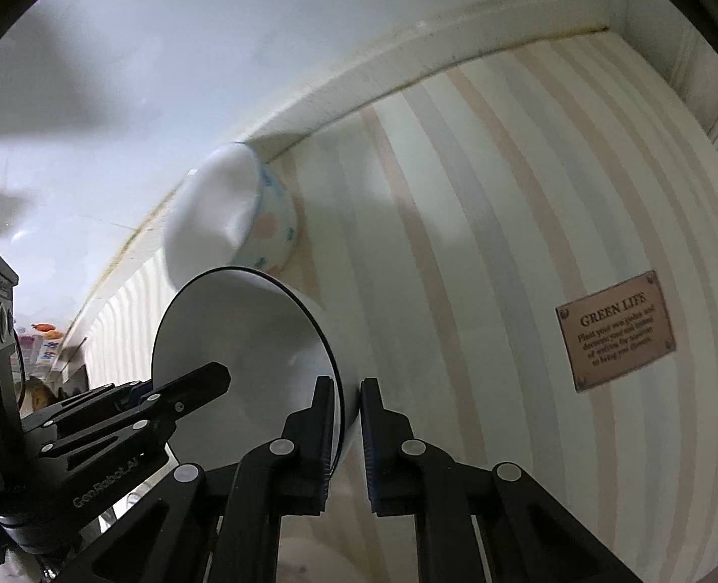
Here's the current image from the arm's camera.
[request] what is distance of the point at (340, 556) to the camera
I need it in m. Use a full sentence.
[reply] Seen from the camera, the point at (340, 556) lies at a depth of 0.166 m.
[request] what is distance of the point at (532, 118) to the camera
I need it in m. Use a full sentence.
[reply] Seen from the camera, the point at (532, 118) lies at a depth of 0.154 m.
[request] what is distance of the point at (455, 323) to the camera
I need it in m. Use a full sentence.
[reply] Seen from the camera, the point at (455, 323) lies at a depth of 0.163 m.
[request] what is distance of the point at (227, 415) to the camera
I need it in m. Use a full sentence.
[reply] Seen from the camera, the point at (227, 415) lies at a depth of 0.143 m.
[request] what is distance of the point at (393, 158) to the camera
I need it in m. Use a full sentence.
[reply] Seen from the camera, the point at (393, 158) lies at a depth of 0.194 m.
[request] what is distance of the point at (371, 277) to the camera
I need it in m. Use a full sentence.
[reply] Seen from the camera, the point at (371, 277) lies at a depth of 0.190 m.
